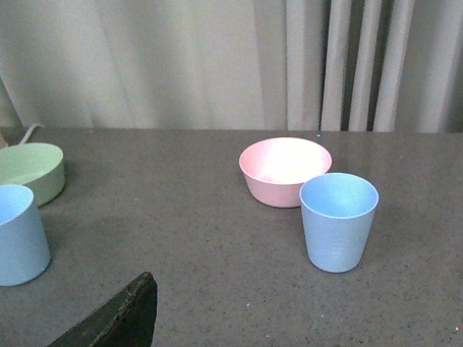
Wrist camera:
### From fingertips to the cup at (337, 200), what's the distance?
From the fingertips, the distance to the cup at (337, 200) comes to 339 millimetres.

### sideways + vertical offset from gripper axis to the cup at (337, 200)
The alignment correction needed for the cup at (337, 200) in the gripper's frame is 42 millimetres right and 158 millimetres down.

